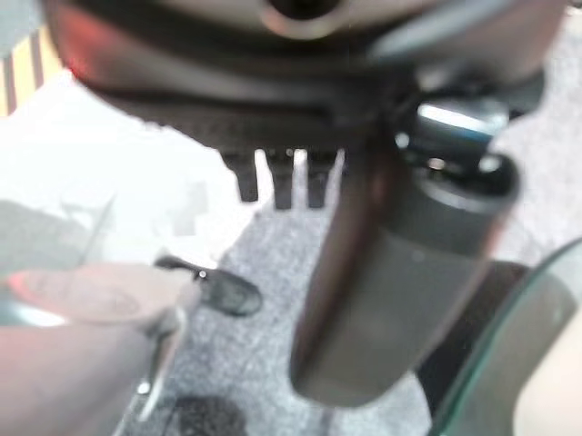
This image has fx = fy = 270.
Between point [86, 412] and point [262, 64], which is further from where the shot was taken?
A) point [86, 412] B) point [262, 64]
Answer: A
Estimate the true distance between point [371, 303] and point [340, 321].
A) 1.1 centimetres B) 2.1 centimetres
Answer: A
Say how far point [78, 280] is from point [558, 118].
A) 114.4 centimetres B) 63.9 centimetres
Answer: A
Would you say point [558, 118] sits under 200 centimetres away from the camera?
A) No B) Yes
Answer: B
